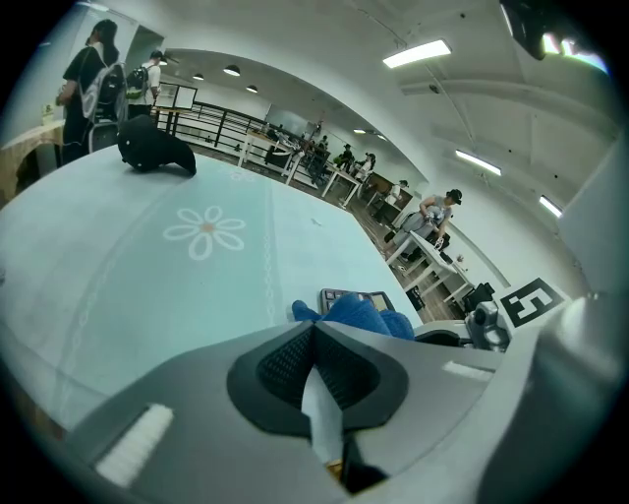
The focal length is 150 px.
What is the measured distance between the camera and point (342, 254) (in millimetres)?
415

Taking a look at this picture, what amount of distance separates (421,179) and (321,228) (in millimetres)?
5847

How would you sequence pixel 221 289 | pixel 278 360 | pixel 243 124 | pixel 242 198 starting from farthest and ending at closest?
pixel 243 124 → pixel 242 198 → pixel 221 289 → pixel 278 360

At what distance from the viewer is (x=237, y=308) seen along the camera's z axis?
0.176 meters

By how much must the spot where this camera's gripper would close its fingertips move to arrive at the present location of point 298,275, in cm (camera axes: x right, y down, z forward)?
(-3.9, -0.6, 16.6)

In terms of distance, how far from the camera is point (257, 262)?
25.1cm

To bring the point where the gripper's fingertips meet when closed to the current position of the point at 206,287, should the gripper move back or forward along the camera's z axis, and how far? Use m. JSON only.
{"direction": "forward", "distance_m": 0.063}

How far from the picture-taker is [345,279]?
33.8 cm

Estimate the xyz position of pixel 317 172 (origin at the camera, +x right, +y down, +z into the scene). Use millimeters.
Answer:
(79, -2028, 3642)

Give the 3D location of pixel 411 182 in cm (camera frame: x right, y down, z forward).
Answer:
(343.7, -240.1, 448.7)

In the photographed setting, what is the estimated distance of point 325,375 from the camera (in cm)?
8.2

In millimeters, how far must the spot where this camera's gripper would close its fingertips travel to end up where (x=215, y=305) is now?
147

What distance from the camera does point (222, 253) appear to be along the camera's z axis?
0.224 meters

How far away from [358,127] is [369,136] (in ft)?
1.610

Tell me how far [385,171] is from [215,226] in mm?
5794

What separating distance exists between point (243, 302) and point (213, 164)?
1.798 ft

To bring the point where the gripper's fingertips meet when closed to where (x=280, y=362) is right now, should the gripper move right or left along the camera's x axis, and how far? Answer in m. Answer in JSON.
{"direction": "left", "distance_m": 0.026}

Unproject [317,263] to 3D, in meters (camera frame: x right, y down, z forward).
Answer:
(0.007, 0.030, 0.331)

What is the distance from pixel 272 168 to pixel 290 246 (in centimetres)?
346.3

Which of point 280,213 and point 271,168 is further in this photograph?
point 271,168

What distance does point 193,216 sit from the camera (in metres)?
0.244

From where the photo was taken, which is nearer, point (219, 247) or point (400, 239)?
point (219, 247)

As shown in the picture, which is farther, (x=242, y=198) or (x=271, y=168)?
(x=271, y=168)

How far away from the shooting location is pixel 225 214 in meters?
0.297

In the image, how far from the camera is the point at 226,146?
8.769 ft

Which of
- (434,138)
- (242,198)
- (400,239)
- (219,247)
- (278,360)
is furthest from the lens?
(434,138)

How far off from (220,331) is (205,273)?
88mm
